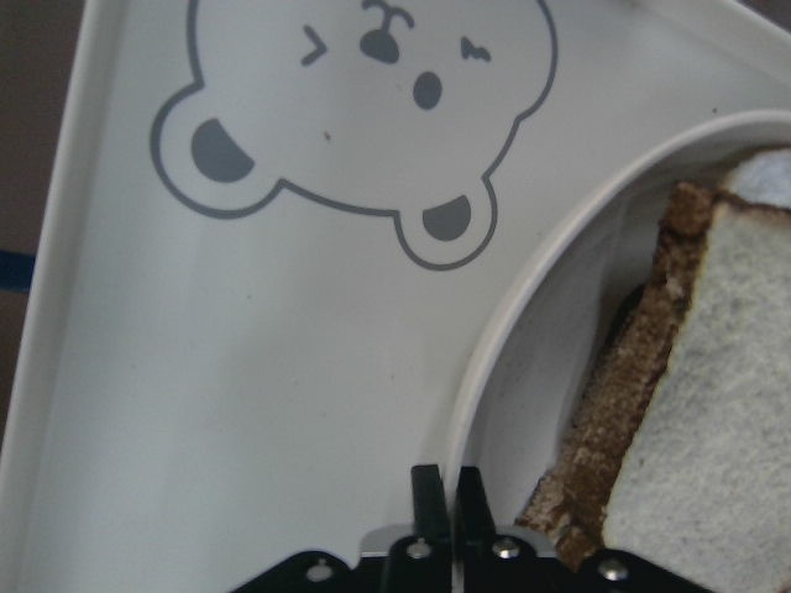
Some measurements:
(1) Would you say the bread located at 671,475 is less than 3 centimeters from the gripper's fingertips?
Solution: No.
